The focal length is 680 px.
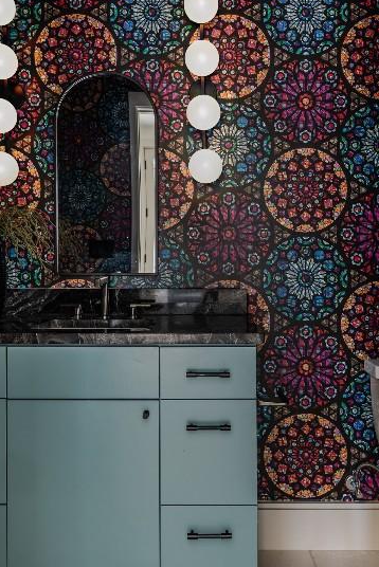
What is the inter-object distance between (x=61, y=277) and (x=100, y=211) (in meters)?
0.30

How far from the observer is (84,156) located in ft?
8.59

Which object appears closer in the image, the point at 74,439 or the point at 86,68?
the point at 74,439

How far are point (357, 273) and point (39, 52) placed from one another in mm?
1510

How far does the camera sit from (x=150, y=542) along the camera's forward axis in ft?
6.75

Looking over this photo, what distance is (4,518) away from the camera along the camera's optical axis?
206 cm

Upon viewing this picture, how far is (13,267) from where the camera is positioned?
2.67 metres

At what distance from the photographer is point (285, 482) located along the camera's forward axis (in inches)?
105

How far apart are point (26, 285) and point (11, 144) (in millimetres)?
556

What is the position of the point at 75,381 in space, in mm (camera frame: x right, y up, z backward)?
(-344, -295, -2052)

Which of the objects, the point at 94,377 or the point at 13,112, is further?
the point at 13,112

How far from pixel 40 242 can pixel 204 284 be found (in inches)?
26.1

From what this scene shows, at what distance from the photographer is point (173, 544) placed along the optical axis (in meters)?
2.06

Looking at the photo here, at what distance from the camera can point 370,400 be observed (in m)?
2.66

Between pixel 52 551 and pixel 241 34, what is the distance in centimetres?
196

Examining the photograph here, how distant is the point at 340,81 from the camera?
262cm

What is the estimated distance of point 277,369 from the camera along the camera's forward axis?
2666mm

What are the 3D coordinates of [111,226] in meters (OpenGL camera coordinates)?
(-0.31, 0.22, -2.65)

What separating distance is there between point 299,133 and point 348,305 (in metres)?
0.70

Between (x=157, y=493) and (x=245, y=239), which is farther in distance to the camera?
(x=245, y=239)

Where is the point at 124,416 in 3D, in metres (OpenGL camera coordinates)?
(-0.20, -0.40, -2.05)
